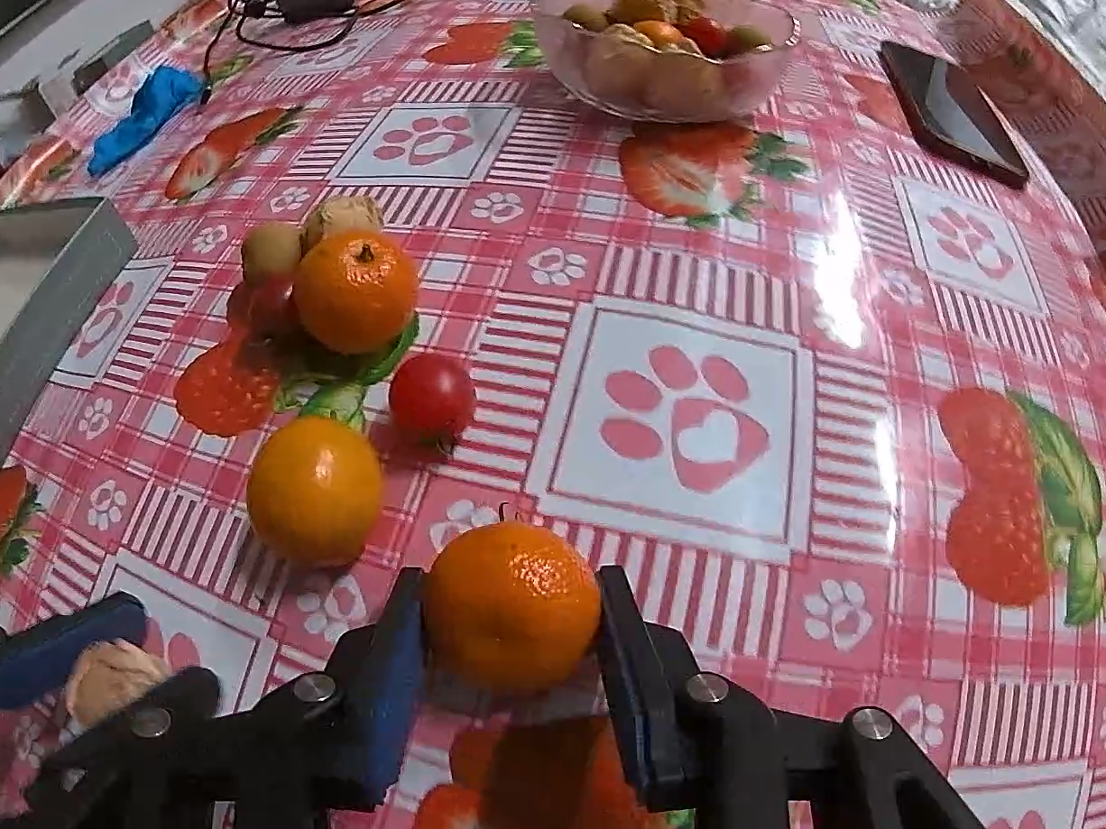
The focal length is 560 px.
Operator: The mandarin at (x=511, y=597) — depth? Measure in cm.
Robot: 9.5 cm
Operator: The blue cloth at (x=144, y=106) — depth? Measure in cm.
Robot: 29.4 cm
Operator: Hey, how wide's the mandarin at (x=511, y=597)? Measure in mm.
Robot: 33 mm
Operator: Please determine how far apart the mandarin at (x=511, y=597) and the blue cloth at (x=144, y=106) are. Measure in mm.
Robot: 438 mm
